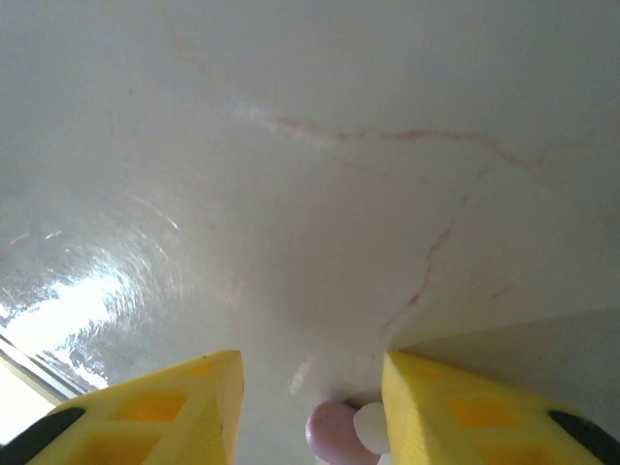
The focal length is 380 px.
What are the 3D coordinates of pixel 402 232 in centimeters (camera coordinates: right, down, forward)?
(1.7, 0.0, 7.0)

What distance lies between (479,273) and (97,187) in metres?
0.10

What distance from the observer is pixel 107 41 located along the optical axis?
0.252 ft

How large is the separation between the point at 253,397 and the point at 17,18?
12.5cm

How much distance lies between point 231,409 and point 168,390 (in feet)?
0.06

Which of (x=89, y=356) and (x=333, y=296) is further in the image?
(x=89, y=356)

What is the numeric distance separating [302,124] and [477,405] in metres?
0.06

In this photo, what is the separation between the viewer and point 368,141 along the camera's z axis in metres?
0.06

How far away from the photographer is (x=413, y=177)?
63mm

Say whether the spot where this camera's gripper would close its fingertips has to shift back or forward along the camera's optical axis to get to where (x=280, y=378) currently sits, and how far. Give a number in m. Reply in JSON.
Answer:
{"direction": "forward", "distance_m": 0.023}

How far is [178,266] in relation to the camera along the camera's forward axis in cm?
10.9

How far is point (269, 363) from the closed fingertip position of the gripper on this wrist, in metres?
0.03

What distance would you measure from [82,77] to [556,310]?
0.353 feet

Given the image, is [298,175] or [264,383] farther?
[264,383]

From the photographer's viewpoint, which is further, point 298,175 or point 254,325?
point 254,325

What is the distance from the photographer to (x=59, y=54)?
85 millimetres

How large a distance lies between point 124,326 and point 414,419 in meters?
0.12

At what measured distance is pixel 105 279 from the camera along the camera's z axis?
0.445 feet

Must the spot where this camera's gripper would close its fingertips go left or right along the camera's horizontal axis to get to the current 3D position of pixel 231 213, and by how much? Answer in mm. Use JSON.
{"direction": "left", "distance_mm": 19}

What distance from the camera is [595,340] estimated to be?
6.4 cm

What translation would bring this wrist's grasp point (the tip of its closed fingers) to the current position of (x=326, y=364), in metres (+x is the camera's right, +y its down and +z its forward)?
(0.004, 0.002, 0.008)

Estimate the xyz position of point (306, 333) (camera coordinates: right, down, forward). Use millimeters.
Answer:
(0, 27, 99)

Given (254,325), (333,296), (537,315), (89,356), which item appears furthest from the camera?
(89,356)

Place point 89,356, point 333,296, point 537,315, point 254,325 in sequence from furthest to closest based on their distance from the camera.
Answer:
point 89,356 > point 254,325 > point 333,296 > point 537,315

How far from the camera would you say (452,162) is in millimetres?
59

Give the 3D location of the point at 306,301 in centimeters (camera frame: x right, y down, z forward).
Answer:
(0.0, 1.7, 9.2)

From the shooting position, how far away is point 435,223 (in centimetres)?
6.6
